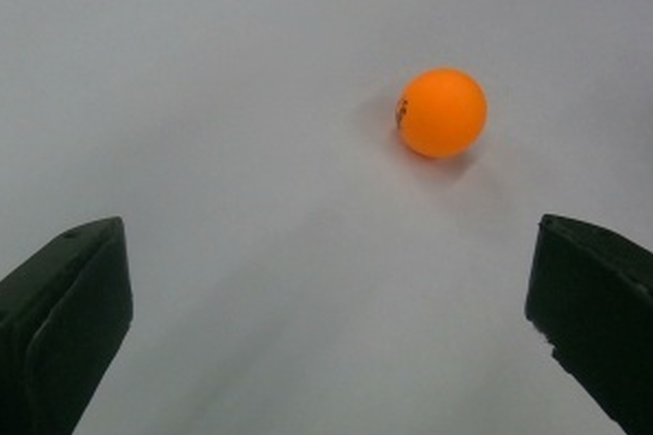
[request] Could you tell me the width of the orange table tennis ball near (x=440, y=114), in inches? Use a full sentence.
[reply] To grasp the orange table tennis ball near (x=440, y=114), the gripper must open about 1.5 inches.
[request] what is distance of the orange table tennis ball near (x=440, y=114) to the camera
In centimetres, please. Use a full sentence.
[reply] Looking through the camera, the orange table tennis ball near (x=440, y=114) is about 20.4 centimetres away.
